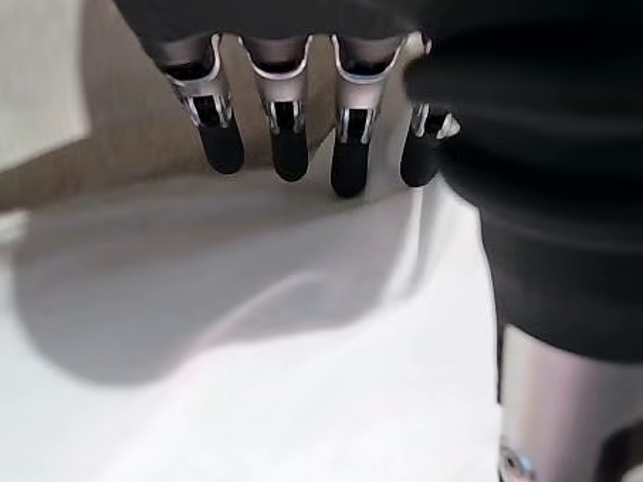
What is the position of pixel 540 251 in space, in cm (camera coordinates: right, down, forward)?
(3.0, 0.2, 6.3)

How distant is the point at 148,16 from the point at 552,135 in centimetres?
7.0

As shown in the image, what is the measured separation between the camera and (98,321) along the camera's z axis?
0.148 m

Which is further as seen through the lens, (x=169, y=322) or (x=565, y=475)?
(x=169, y=322)

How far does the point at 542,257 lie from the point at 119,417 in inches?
6.03

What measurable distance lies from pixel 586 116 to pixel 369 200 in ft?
0.411

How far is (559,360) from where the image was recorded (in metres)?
0.068

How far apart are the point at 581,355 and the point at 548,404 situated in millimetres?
12

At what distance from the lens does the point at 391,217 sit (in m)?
0.176

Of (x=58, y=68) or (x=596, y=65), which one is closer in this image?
(x=596, y=65)

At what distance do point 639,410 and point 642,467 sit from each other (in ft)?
0.046

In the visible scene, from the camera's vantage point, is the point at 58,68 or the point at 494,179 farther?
the point at 58,68

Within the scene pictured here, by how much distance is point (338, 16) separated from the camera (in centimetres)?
7.4

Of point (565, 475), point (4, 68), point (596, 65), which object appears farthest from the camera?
point (4, 68)

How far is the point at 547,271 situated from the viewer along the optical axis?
0.064 m

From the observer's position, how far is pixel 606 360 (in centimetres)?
6.5

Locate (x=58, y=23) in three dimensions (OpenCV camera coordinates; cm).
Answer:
(-7.7, -6.4, 13.2)

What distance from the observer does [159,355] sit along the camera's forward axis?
0.516 ft

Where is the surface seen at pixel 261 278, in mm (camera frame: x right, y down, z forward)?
(-22, 14, 164)

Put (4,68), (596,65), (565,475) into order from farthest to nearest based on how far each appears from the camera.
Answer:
1. (4,68)
2. (565,475)
3. (596,65)

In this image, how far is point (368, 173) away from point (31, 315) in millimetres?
127

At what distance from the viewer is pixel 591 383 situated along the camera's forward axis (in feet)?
0.221

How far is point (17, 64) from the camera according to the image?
13.2 cm
